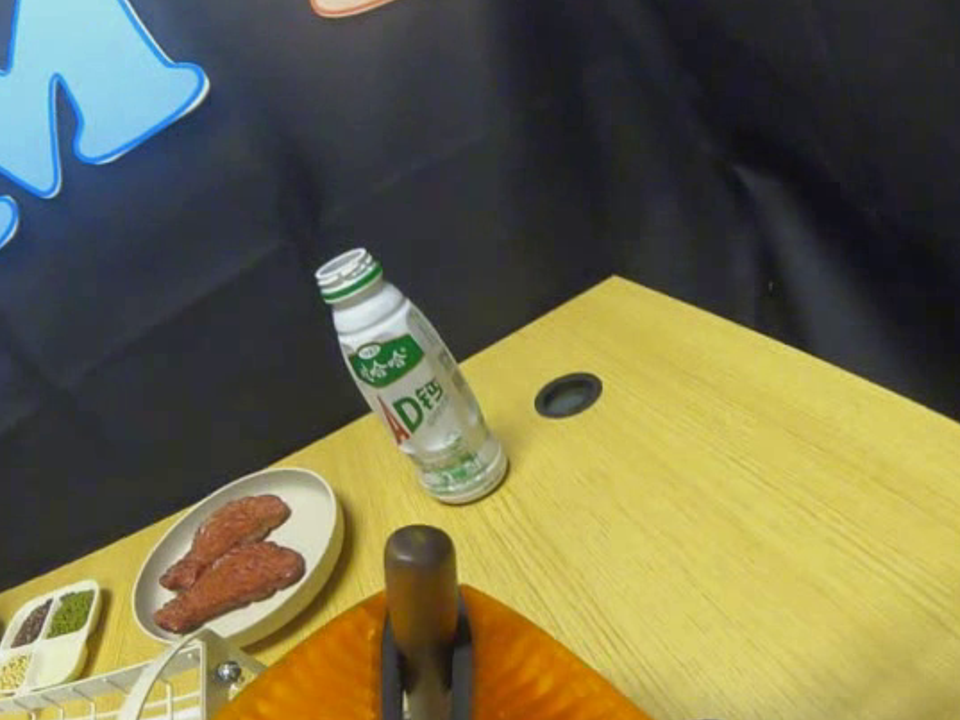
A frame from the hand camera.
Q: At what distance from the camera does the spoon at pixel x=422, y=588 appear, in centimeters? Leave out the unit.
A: 10.1
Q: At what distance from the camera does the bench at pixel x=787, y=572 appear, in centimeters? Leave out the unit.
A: 21.8
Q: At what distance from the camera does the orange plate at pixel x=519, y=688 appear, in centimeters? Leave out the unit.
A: 9.3
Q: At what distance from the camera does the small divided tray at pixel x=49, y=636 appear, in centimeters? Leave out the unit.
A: 41.0
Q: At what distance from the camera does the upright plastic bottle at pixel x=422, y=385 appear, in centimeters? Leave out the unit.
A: 34.1
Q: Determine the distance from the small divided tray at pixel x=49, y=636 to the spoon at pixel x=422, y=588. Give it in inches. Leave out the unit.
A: 21.1
